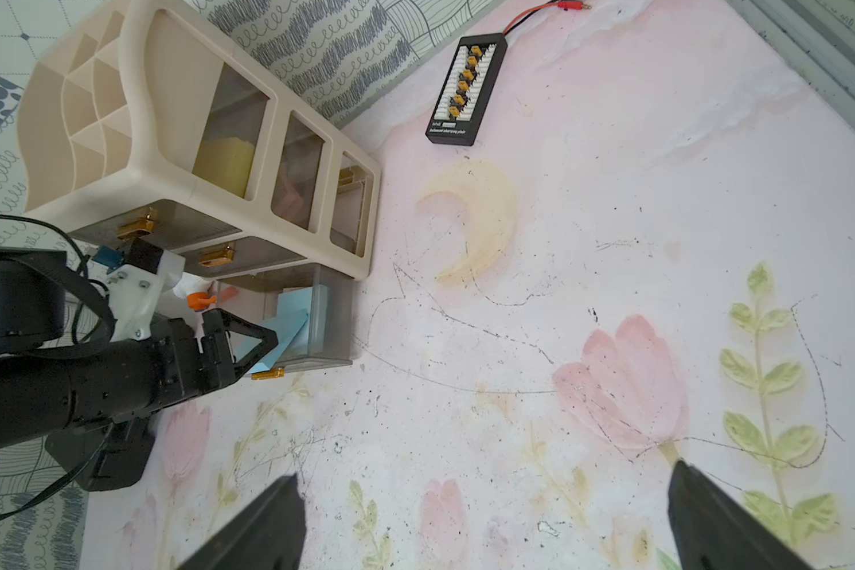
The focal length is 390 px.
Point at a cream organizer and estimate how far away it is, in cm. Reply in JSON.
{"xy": [173, 147], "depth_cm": 30.4}
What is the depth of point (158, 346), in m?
0.331
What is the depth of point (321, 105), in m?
0.614
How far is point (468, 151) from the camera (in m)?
0.484
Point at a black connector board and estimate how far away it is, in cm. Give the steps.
Pixel: (479, 54)
Opposite edges: (447, 144), (486, 34)
Apparent size = √((486 - 447)² + (144 - 34)²) = 117 px
Physical size ≈ 14.7 cm
Depth = focal length × physical size / apparent size = 390 × 14.7 / 117 = 49.0 cm
